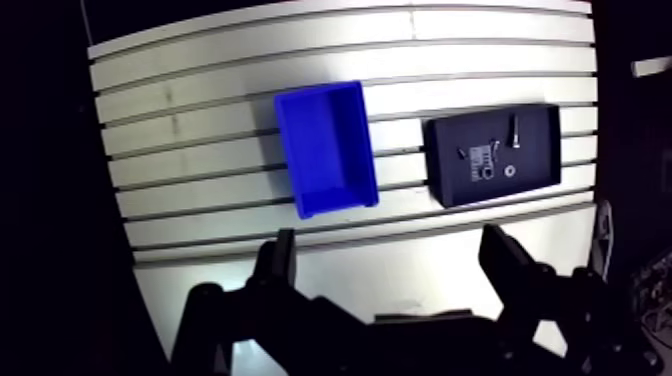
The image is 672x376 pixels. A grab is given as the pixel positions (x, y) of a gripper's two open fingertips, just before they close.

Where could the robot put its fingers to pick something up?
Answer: [[341, 161], [387, 151]]

